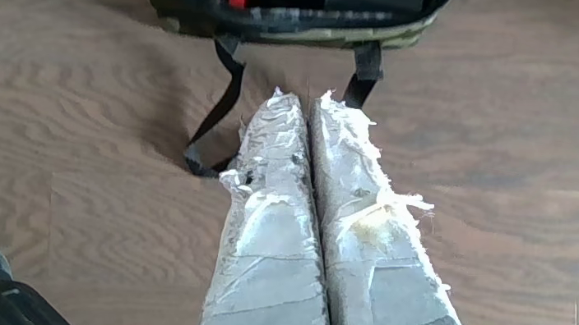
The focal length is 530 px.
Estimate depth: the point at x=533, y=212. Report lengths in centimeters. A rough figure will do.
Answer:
~63 centimeters
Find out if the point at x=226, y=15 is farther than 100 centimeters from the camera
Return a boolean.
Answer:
false
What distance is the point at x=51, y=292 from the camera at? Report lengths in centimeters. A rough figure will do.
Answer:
~61 centimeters
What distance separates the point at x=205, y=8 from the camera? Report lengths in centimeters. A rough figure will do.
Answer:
~47 centimeters
